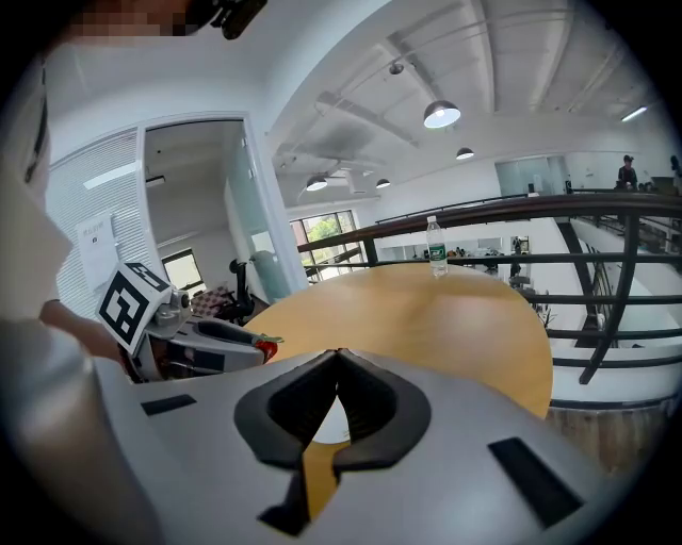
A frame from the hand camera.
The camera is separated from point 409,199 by 5.8 m.
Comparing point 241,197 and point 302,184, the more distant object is point 302,184.
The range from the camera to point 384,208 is 6.7 m.
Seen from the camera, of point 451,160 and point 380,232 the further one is point 451,160.
